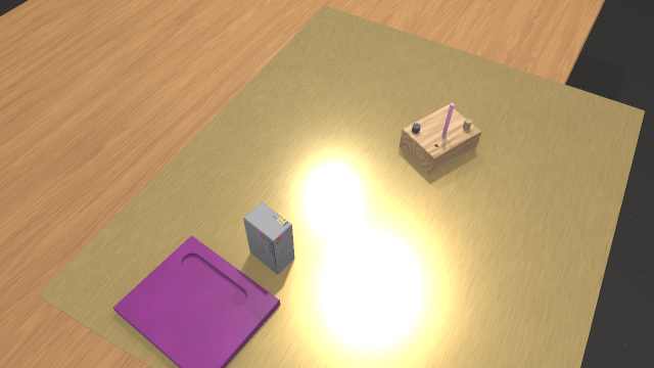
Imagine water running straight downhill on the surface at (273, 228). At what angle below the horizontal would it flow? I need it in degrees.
0°

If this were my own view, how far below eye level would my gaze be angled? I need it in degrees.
52°

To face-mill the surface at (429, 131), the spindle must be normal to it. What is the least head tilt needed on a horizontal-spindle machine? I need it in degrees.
90°

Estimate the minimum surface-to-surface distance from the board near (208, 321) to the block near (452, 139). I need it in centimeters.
21.3 centimeters

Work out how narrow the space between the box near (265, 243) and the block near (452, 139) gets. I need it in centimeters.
17.4 centimeters

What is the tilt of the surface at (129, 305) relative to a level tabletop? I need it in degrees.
0°

